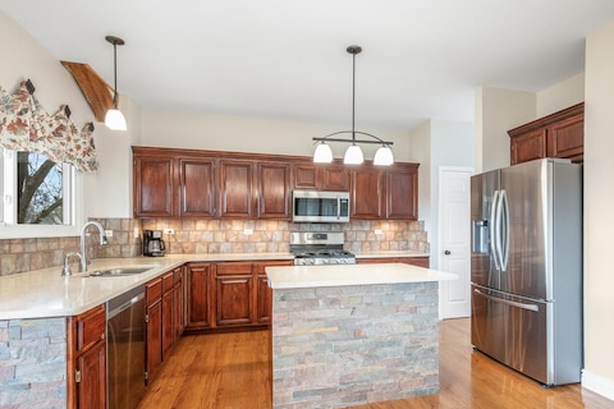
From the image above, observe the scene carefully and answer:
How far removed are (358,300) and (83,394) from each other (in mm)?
1617

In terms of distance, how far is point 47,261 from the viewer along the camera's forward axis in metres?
3.10

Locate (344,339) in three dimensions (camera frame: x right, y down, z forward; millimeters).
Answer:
(272, 955, 2411)

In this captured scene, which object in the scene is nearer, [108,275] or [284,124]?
[108,275]

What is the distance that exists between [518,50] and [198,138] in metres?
3.74

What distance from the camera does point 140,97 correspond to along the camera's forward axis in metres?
4.36

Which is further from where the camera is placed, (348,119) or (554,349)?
(348,119)

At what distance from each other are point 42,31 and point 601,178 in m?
4.33

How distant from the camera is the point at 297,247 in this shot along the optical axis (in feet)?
15.8

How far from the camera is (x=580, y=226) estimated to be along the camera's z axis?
261 cm

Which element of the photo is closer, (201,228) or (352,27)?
(352,27)

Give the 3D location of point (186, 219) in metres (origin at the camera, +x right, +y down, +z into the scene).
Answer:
(-1.51, 0.20, 4.63)

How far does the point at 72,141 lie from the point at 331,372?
121 inches

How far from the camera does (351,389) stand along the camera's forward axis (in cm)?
240

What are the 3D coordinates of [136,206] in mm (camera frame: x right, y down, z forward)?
(-1989, 39, 4366)

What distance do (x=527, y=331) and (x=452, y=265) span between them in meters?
1.93

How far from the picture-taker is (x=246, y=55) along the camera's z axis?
318 centimetres

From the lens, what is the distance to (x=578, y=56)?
294 cm

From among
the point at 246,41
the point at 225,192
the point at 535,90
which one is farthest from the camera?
the point at 225,192

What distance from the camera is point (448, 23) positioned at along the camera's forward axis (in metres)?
2.55

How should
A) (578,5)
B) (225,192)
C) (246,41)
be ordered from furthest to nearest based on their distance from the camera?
(225,192) → (246,41) → (578,5)

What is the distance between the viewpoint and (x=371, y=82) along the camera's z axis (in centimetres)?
363

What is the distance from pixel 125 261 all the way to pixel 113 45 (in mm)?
2068
